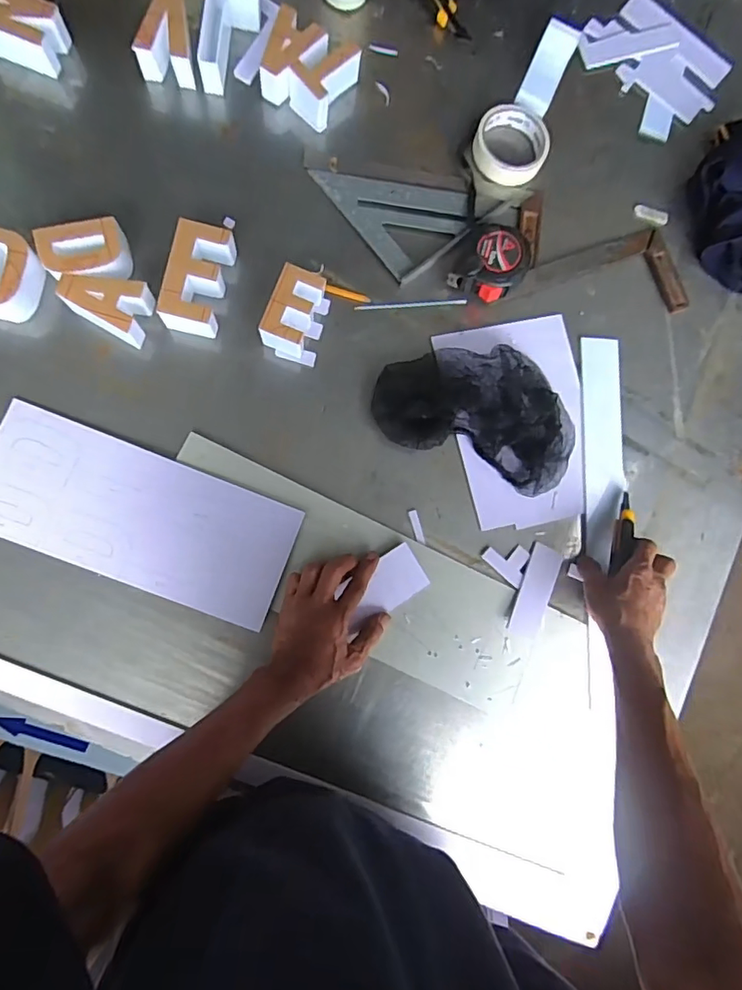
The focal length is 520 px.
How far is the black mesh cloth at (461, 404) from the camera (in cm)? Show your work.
Opposite edges: (383, 368), (574, 446)
True size: about 24.1 cm
Size in pixels = sqrt((574 - 383)^2 + (446 - 368)^2) = 206 px
Depth = focal length * true size / size in pixels = 520 * 24.1 / 206 = 60.8 cm
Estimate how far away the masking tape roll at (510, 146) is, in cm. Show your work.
Opposite edges: (510, 103), (510, 188)
True size: about 10.5 cm
Size in pixels = 188 - 103 = 85 px
Depth = focal length * true size / size in pixels = 520 * 10.5 / 85 = 64.2 cm
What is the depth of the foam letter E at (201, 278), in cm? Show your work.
Opposite edges: (210, 225), (182, 333)
True size: about 12.4 cm
Size in pixels = sqrt((210 - 182)^2 + (333 - 225)^2) = 112 px
Depth = focal length * true size / size in pixels = 520 * 12.4 / 112 = 57.6 cm
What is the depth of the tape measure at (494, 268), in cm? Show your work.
Opposite edges: (509, 227), (467, 297)
True size: about 9.8 cm
Size in pixels = sqrt((509 - 467)^2 + (297 - 227)^2) = 82 px
Depth = focal length * true size / size in pixels = 520 * 9.8 / 82 = 62.1 cm
